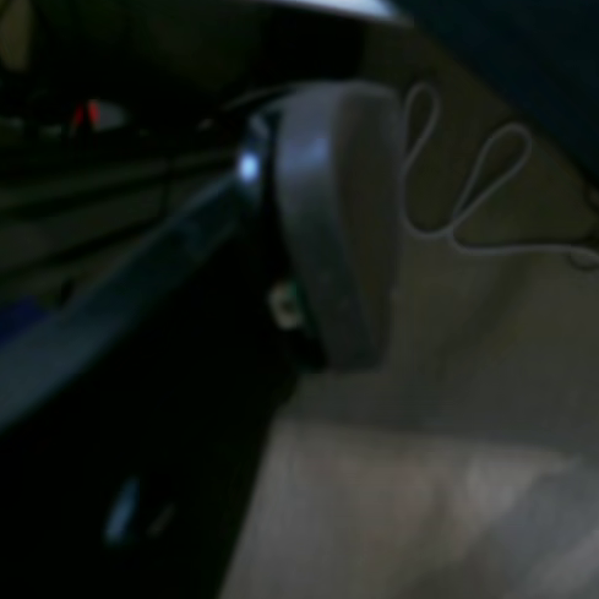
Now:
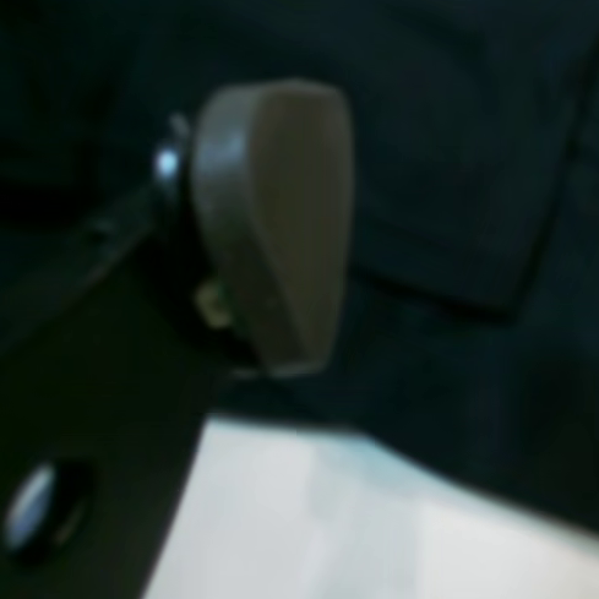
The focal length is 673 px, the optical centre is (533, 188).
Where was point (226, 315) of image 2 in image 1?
on the gripper
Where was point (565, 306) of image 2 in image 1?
out of view
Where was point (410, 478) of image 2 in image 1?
out of view
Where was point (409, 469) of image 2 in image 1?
out of view
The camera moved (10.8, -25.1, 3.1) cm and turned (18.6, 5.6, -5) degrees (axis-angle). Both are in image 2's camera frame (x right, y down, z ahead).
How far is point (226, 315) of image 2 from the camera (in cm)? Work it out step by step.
Match in image 1: it moves with the camera, so can't triangulate
Estimated depth ~ 8.0 cm
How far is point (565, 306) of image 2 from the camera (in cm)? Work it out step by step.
Match in image 1: out of view, so can't triangulate
Estimated depth ~ 21.2 cm
